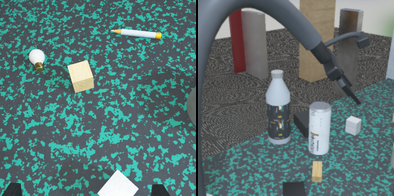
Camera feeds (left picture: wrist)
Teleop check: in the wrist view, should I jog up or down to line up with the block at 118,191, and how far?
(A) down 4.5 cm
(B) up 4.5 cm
A
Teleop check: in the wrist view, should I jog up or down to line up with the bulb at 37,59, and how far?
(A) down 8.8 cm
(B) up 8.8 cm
B
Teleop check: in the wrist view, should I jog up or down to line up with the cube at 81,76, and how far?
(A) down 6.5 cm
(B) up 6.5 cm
B
